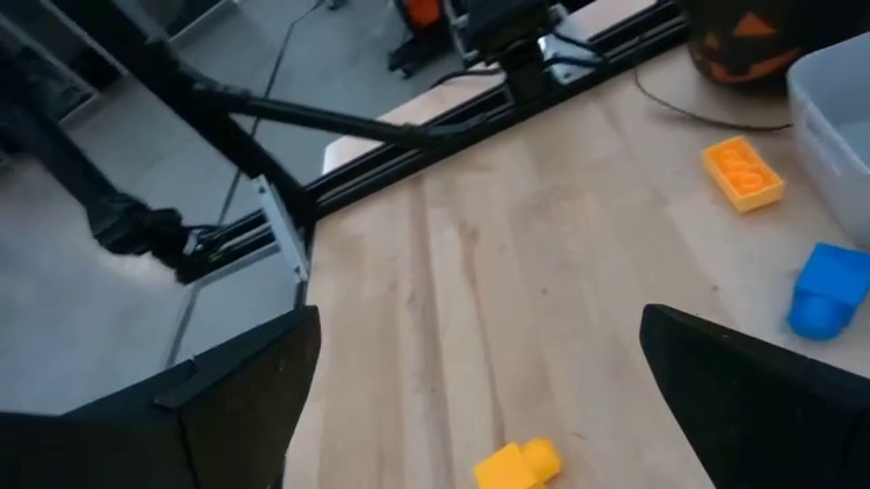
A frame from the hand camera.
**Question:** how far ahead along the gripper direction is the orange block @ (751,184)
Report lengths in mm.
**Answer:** ~253 mm

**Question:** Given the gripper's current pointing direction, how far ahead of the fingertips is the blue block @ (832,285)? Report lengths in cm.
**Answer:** ~15.0 cm

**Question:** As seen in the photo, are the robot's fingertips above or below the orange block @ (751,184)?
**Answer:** Below

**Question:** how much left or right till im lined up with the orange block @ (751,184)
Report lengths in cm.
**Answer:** Right 24.4 cm

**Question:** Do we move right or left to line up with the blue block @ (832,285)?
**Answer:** Right

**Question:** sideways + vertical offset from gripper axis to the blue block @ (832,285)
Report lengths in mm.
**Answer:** Right 236 mm, down 62 mm

